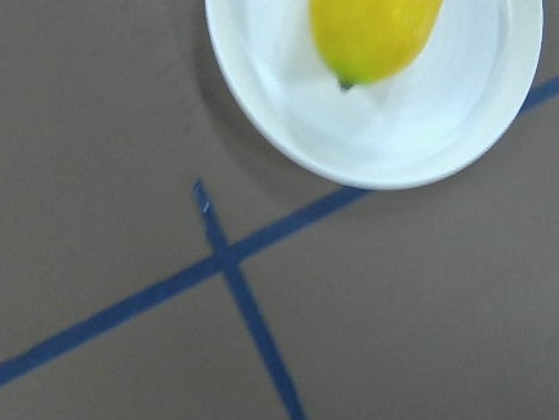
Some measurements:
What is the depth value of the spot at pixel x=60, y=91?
30.7 cm.
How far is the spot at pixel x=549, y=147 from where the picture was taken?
35.7 cm.
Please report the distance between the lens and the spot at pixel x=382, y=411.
33.0 cm.
